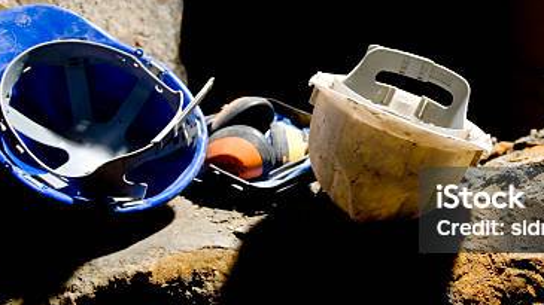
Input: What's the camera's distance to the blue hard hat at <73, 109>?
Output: ~65.2 cm.
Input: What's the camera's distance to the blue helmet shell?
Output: ~63.8 cm.
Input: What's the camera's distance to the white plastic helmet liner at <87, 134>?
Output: ~65.5 cm.
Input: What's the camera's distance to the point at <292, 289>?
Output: ~54.8 cm.
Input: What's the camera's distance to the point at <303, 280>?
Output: ~55.0 cm.
